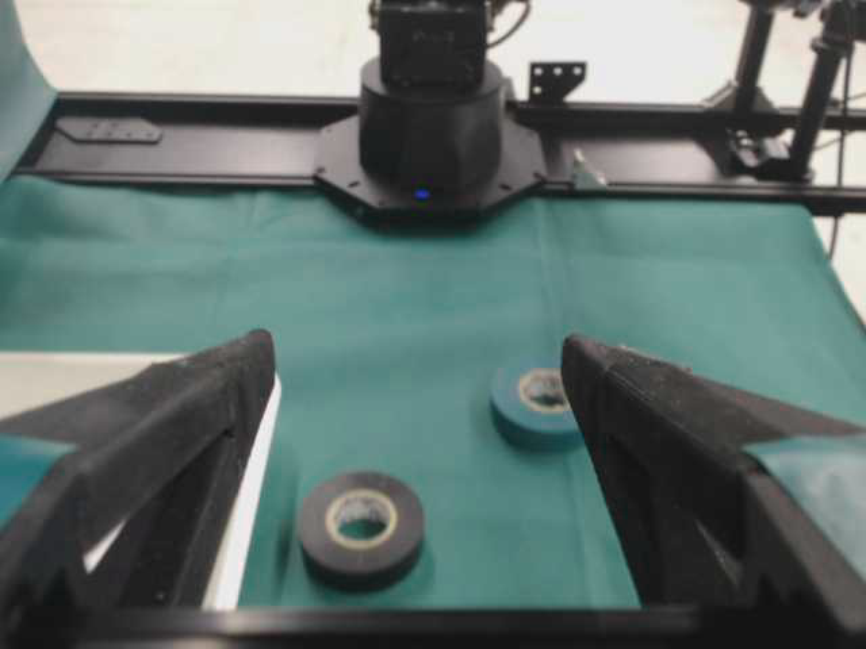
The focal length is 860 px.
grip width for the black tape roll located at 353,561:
6.5 cm
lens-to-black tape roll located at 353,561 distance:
43.8 cm
